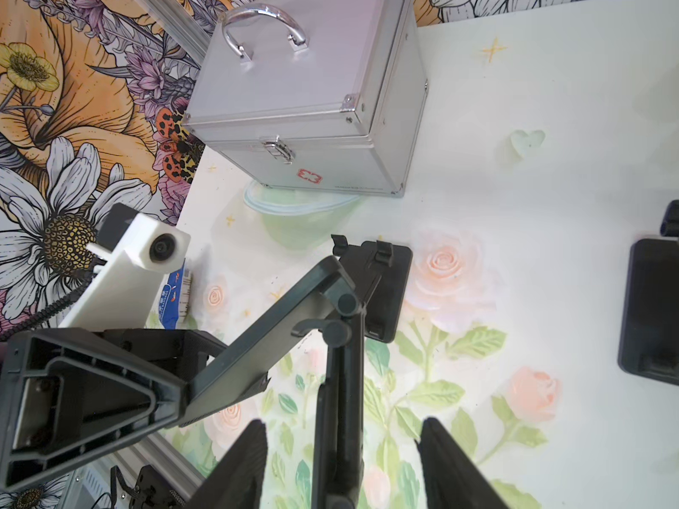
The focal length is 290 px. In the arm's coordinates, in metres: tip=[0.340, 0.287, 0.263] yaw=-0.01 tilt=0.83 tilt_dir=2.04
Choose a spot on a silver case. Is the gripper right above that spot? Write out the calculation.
Silver case: at (360, 160)
Spot straight below the gripper: (448, 372)
Offset right in the image ≈ -0.065 m
Offset up in the image ≈ 0.211 m
Image right, in the arm's axes = (cos(yaw), sin(yaw)) = (cos(-0.01), sin(-0.01)) = (1.000, -0.010)
Image up, in the arm's axes = (-sin(yaw), cos(yaw)) = (0.010, 1.000)
Move = offset right × image right + offset up × image up = -0.065 × (1.000, -0.010) + 0.211 × (0.010, 1.000) = (-0.063, 0.212) m
Target = tip + move = (0.340, 0.287) + (-0.063, 0.212) = (0.277, 0.499) m
Distance to move = √((-0.063)² + 0.212²) = 0.221 m
Lined up (within 0.02 m)? 0.221 ≥ 0.02, so no
